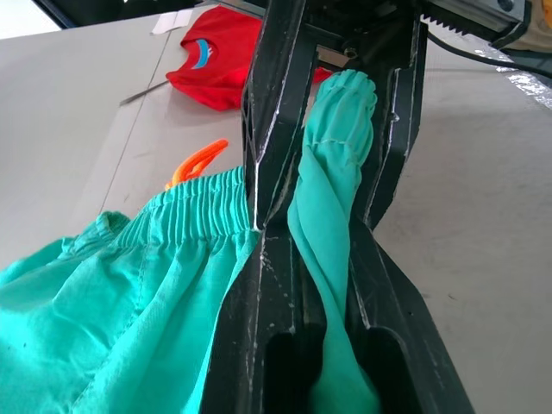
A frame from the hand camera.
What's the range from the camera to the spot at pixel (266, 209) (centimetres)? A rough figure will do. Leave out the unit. 9
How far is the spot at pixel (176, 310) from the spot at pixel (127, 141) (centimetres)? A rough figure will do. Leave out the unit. 24
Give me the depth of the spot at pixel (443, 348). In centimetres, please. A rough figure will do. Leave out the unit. 6
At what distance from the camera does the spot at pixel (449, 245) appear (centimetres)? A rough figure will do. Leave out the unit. 18
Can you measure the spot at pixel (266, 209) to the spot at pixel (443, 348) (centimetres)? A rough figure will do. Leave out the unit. 5
